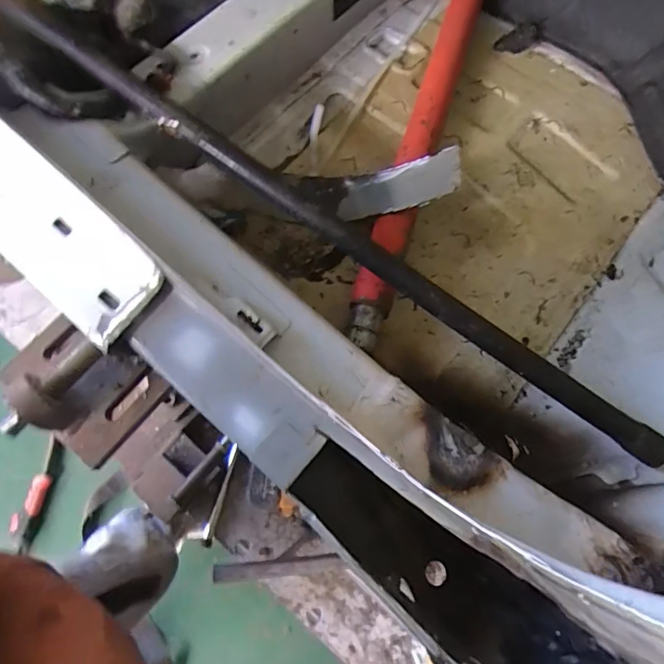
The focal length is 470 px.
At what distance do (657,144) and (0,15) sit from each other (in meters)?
0.748

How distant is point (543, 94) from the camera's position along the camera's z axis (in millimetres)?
600

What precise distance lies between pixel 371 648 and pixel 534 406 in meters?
0.498

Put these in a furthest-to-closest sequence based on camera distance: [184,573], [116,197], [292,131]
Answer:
[184,573] > [292,131] > [116,197]

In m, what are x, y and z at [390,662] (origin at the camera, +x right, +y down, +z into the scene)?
(0.085, 0.486, 0.726)

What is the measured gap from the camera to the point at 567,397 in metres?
0.420

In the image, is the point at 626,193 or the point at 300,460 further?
the point at 626,193

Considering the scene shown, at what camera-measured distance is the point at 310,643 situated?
45.31 inches

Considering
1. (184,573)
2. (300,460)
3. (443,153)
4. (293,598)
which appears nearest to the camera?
(300,460)

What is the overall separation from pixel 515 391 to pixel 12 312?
90.3 centimetres

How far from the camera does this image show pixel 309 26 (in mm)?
556

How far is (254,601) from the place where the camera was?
3.977ft

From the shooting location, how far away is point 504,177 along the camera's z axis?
55.4 cm

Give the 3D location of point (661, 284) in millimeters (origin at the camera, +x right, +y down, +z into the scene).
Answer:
(356, -52, 516)

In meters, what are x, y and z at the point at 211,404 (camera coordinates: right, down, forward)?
(-0.095, 0.057, 0.373)

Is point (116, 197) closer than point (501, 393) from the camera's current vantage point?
Yes

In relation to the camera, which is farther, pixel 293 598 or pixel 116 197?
pixel 293 598

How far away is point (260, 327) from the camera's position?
35.8cm

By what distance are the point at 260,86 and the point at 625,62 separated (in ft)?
1.521

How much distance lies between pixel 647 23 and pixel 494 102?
0.665ft

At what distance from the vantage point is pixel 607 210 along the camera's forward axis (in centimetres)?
54.3

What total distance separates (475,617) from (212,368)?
1.061 feet

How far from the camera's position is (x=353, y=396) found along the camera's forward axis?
1.199ft
